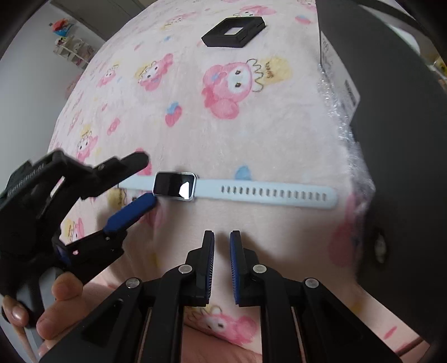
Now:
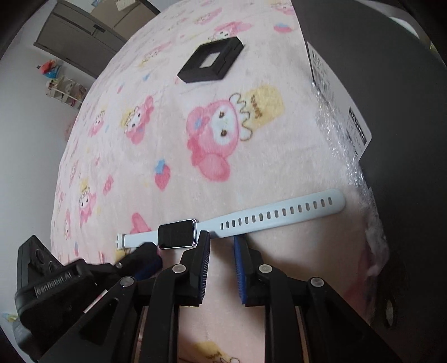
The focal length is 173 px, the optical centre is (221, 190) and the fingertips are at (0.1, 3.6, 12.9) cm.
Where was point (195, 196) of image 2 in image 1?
[202, 129]
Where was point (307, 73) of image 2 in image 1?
[316, 57]
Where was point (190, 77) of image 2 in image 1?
[213, 40]
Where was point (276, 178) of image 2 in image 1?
[279, 120]
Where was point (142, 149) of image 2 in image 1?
[156, 95]
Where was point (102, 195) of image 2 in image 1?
[105, 136]
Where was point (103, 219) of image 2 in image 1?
[102, 157]
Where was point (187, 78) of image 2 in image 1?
[210, 41]
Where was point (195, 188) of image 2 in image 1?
[204, 124]
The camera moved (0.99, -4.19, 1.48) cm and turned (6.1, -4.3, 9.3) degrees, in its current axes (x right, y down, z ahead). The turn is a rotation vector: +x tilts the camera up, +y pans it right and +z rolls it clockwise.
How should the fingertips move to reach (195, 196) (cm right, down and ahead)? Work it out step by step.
In image 1: (202, 129)
Lens distortion: small
Corrected for the turn = (202, 129) rotated by (-6.1, 4.3, -9.3) degrees = (208, 152)
Disparity in y = 152 - 196 = -44 px
Pixels from centre = 152 - 190 = -38 px
Depth = (focal length · move down - pixels from centre · move ahead) / disparity = (173 · (-4.19) - (-38) · 1.48) / (-44) = (-724.87 - (-56.24)) / (-44) = -668.63 / (-44) = 15.2 cm
Right of the camera = (x - centre x) · depth / focal length = (195 - 221) · 15.2 / 173 = -2.3 cm
Down from the camera = (y - centre y) · depth / focal length = (196 - 190) · 15.2 / 173 = 0.5 cm
From the fingertips = (right, down, depth) - fingertips = (-2.3, 0.5, 15.2) - (0.1, 3.6, 12.9) = (-2.4, -3.1, 2.3) cm
Would the fingertips close on that exact spot? no
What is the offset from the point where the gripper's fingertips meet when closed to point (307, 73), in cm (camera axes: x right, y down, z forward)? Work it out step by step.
In image 1: (316, 57)
Lens distortion: too large to triangulate
Depth by eye ≈ 12.1 cm
Right of the camera ≈ 8.2 cm
Down from the camera ≈ -11.2 cm
From the fingertips = (right, down, depth) - fingertips = (8.2, -11.2, 12.1) - (0.1, 3.6, 12.9) = (8.1, -14.8, -0.8) cm
Would the fingertips close on that exact spot? no
